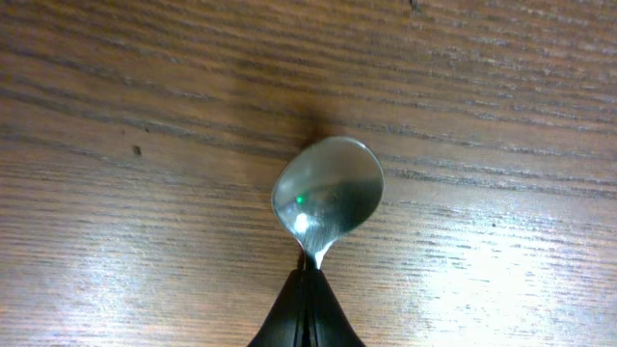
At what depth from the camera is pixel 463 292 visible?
10.5cm

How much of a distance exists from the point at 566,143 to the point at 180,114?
0.107 metres

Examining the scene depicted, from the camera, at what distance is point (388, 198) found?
9.1 cm

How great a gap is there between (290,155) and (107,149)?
4.8 centimetres

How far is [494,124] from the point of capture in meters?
0.085

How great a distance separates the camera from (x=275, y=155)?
8.4 centimetres

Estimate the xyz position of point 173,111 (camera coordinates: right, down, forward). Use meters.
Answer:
(-0.035, -0.016, 0.079)

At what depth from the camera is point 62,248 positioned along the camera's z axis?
90mm

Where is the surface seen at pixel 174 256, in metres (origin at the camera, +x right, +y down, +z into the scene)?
(-0.040, 0.025, 0.093)

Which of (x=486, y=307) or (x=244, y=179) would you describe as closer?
(x=244, y=179)

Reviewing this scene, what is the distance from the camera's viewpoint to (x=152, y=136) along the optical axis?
0.264ft

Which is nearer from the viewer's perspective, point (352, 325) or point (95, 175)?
point (95, 175)

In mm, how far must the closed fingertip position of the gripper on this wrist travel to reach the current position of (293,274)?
10

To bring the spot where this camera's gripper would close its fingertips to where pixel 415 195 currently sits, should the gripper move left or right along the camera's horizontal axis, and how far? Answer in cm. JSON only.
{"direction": "right", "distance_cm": 3.2}

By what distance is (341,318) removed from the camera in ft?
0.209

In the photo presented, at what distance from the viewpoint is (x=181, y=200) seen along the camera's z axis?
0.087 metres

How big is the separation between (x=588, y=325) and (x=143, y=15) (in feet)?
0.567

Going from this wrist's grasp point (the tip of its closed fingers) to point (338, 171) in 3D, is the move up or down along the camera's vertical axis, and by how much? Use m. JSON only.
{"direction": "up", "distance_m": 0.035}

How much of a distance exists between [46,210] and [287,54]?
0.258 ft

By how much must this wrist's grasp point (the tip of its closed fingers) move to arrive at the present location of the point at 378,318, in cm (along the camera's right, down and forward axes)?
(2.4, 1.5, 1.1)

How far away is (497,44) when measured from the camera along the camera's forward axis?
79 mm

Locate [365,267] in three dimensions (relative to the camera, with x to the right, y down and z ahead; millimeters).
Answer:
(18, 29, 99)

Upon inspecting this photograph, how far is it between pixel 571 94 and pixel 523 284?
2.47 inches

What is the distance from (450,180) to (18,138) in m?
0.116

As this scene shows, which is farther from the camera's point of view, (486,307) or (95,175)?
(486,307)
